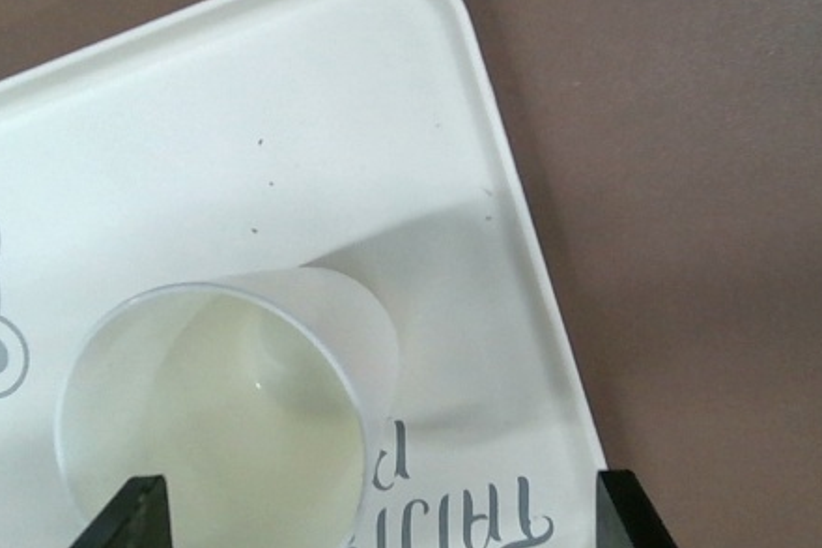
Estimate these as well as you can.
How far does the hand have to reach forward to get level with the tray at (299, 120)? 8.4 centimeters.
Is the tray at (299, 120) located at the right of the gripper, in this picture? Nope.
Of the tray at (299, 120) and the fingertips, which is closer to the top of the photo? The tray at (299, 120).
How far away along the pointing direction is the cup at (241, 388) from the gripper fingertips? 7.8 centimeters.
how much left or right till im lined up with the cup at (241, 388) 5.1 centimeters to the left.
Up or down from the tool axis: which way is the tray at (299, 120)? Up.
